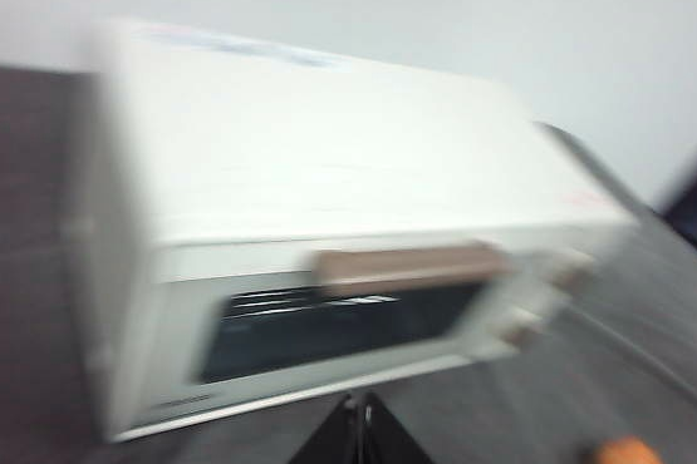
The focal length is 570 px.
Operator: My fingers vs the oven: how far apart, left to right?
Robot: 19 mm left
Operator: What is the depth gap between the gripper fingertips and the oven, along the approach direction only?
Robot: 190 mm
